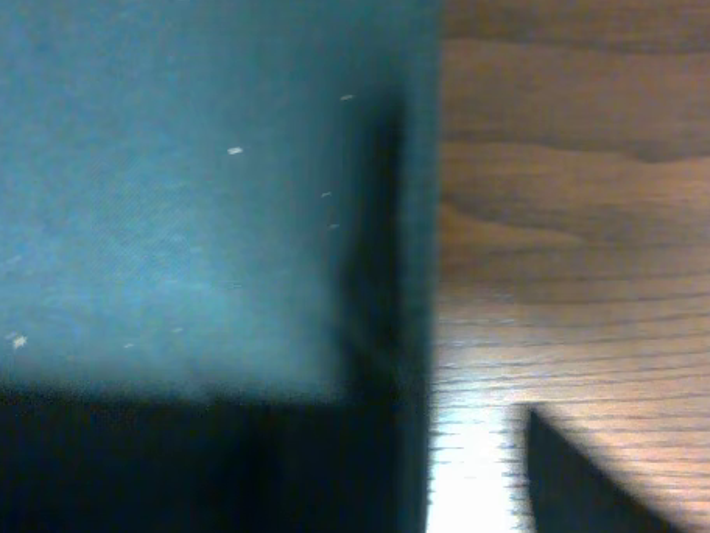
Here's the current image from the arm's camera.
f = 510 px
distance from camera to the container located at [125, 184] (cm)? 13 centimeters from the camera.
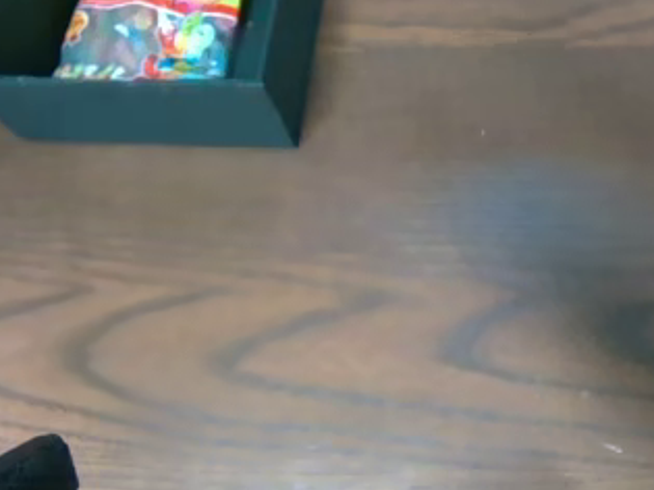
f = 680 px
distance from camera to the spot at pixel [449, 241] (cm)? 41 centimeters from the camera.
